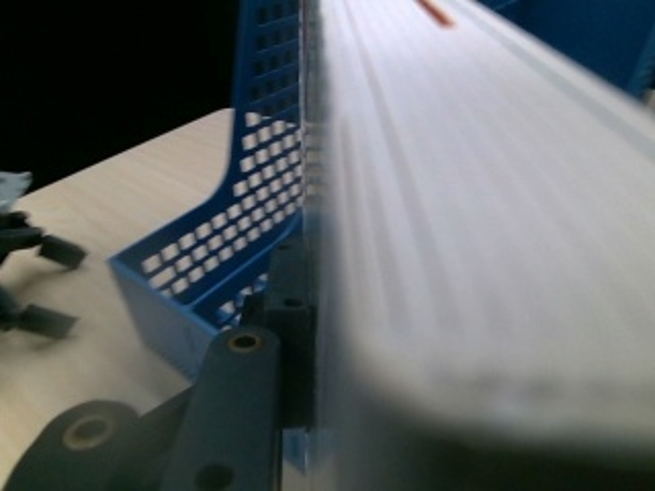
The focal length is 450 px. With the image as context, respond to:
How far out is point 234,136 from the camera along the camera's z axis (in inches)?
14.05

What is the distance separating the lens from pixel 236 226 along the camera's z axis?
398 millimetres

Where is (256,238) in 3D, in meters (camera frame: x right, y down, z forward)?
(-0.068, -0.007, 0.424)

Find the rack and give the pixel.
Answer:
(248,205)

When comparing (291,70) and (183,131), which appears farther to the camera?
(183,131)

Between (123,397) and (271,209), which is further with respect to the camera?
(271,209)

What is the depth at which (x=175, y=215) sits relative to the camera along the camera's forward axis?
499 mm

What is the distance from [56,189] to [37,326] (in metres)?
0.287

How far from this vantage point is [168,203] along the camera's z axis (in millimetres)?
521

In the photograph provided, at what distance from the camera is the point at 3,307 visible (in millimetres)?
314

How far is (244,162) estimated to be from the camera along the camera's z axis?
1.253ft

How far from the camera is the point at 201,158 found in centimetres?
61.2

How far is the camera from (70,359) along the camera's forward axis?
34.1 centimetres

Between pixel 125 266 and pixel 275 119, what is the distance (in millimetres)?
182

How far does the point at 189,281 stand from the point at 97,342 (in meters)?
0.089

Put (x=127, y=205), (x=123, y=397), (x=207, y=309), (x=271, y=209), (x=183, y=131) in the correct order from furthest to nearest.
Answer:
(x=183, y=131) → (x=127, y=205) → (x=271, y=209) → (x=123, y=397) → (x=207, y=309)

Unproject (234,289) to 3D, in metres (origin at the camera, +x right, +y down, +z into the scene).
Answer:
(-0.062, 0.029, 0.293)

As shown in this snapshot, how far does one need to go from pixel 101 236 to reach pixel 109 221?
27 millimetres
